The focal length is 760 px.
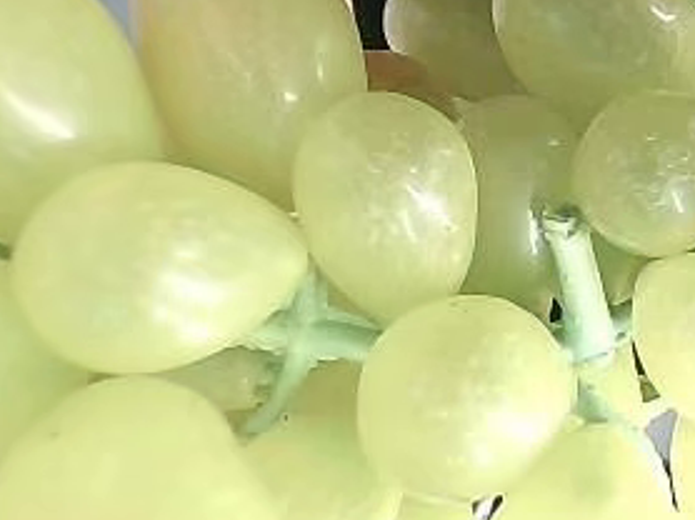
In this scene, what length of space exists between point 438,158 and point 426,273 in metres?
0.012

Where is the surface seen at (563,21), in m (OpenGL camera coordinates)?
(0.024, 0.027, -0.082)

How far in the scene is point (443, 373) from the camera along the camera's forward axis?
3.06 inches

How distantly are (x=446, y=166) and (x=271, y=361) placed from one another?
29 mm

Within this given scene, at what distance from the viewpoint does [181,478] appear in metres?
0.077

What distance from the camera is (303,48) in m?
0.081

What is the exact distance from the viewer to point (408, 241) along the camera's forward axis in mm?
80

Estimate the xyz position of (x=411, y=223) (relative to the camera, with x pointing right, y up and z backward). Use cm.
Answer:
(0.7, 0.4, -7.9)

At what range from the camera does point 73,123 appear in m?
0.080

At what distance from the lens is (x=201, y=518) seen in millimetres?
75

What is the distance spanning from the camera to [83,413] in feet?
0.266

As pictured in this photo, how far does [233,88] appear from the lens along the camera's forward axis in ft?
0.265

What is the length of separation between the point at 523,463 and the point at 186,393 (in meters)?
0.035

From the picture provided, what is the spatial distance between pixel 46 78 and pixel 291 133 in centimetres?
2.1
